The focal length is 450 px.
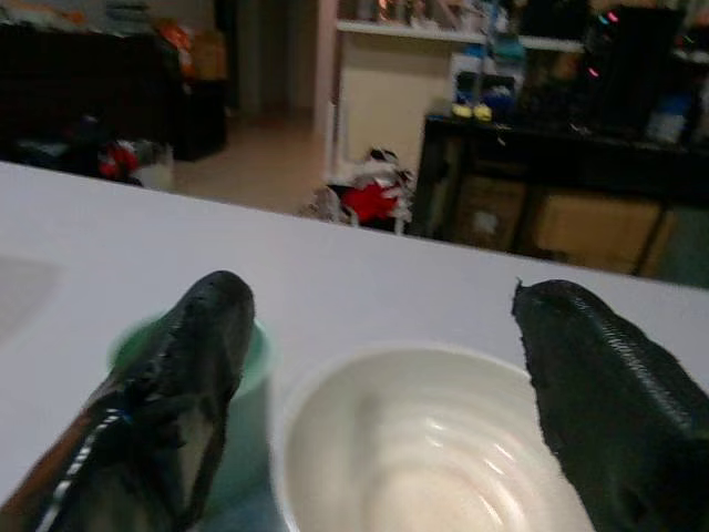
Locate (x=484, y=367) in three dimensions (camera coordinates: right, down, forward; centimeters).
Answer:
(7.7, 6.1, 26.2)

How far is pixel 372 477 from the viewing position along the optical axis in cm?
23.3

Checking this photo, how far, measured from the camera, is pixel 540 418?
0.093 m

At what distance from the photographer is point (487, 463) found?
247mm

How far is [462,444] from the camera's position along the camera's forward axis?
255 mm

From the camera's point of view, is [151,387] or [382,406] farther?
[382,406]

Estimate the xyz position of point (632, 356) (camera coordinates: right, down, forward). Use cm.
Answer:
(4.2, 1.4, 6.8)

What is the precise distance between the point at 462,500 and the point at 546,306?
0.183m

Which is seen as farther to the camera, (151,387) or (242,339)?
(242,339)

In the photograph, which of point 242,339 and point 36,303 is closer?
point 242,339

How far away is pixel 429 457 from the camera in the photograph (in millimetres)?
248

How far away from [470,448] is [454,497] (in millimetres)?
31

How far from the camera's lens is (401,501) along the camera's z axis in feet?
0.737

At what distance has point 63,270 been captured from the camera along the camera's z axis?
0.416m

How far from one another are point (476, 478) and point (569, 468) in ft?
0.591

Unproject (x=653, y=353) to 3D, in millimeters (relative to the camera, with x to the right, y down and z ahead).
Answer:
(46, 14, 68)

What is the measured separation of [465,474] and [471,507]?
17mm

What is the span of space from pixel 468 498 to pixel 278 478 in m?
0.103

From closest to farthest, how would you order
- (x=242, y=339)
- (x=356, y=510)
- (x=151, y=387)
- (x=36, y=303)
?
(x=151, y=387) → (x=242, y=339) → (x=356, y=510) → (x=36, y=303)

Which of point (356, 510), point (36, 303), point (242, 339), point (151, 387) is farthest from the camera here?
point (36, 303)

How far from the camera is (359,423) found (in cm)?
25.7

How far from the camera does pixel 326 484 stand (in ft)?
0.740
